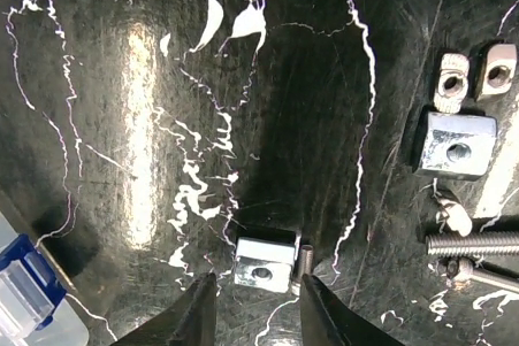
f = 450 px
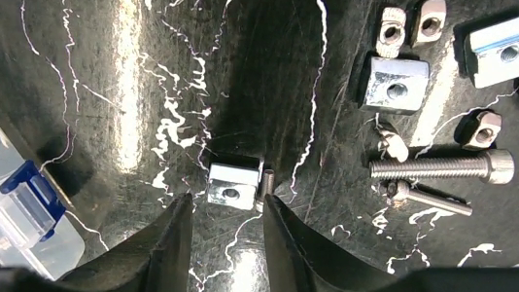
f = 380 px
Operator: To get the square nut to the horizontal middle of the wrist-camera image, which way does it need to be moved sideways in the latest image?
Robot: left
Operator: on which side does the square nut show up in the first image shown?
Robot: right
